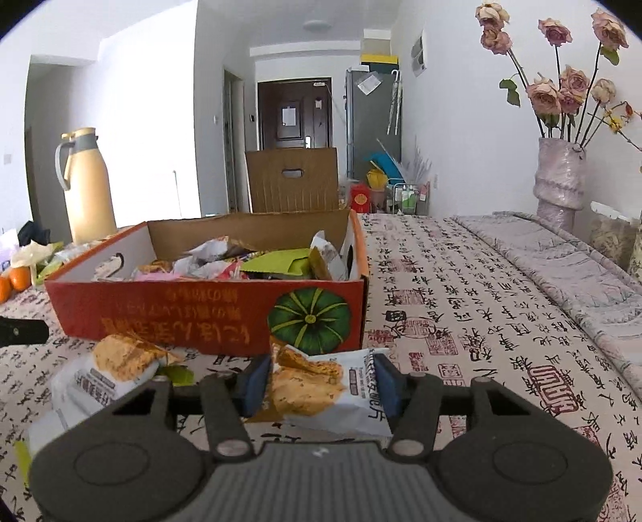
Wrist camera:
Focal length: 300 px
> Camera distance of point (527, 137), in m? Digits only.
0.715
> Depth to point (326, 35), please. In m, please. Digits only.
2.988
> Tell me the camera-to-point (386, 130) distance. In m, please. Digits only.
2.658
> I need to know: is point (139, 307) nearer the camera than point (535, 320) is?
yes
